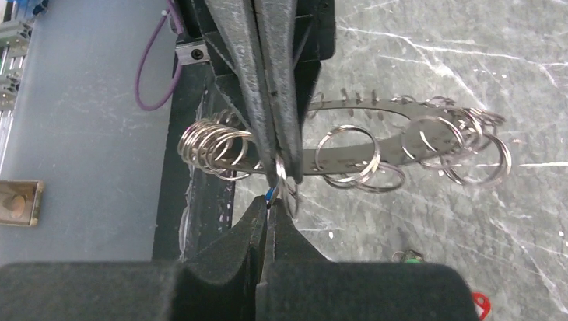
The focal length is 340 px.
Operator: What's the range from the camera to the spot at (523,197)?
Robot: around 0.34 metres
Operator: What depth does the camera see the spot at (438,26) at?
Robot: around 0.41 metres
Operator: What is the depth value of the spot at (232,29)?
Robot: around 0.11 metres
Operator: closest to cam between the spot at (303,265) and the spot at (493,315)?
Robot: the spot at (303,265)
